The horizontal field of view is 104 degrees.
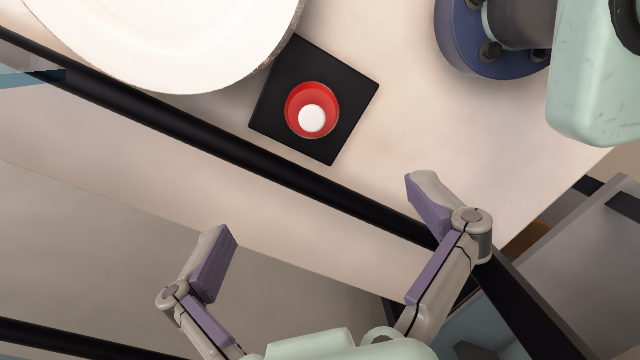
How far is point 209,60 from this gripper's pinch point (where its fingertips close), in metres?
0.205

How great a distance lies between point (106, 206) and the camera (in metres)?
1.128

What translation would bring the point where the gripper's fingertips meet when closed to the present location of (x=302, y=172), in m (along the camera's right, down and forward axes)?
(-0.020, -0.025, 0.191)

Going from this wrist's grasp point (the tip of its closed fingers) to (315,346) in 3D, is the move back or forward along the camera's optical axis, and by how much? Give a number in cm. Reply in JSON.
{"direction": "back", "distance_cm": 7.2}

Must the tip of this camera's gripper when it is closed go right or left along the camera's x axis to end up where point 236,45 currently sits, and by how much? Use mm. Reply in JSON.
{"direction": "left", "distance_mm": 77}

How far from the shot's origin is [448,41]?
0.976 ft

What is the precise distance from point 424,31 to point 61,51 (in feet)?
1.510

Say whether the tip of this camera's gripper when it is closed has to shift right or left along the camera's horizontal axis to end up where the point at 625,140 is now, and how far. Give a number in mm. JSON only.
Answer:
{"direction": "right", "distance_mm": 244}

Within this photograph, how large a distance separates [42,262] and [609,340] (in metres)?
1.889

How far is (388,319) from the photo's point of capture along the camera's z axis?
100.4 cm

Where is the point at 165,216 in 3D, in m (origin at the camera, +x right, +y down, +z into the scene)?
(-0.269, 0.064, 0.437)

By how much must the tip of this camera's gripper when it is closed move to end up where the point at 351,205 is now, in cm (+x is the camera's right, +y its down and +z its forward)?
(4.4, 1.8, 20.8)

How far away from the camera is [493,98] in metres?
0.362

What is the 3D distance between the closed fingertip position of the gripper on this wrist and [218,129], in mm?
218

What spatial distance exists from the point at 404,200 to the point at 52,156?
56.0cm

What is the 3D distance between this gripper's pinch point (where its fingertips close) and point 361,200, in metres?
0.220

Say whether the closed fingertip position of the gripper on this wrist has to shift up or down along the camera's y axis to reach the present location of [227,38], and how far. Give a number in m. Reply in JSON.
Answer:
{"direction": "up", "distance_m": 0.149}

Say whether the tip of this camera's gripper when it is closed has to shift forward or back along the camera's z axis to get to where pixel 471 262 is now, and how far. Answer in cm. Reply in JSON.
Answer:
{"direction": "back", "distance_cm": 5.1}

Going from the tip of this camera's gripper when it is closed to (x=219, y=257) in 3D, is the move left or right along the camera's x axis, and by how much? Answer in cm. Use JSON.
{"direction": "left", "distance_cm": 4.4}

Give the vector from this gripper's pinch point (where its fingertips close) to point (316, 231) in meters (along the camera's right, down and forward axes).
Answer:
(-0.004, 0.079, 0.335)
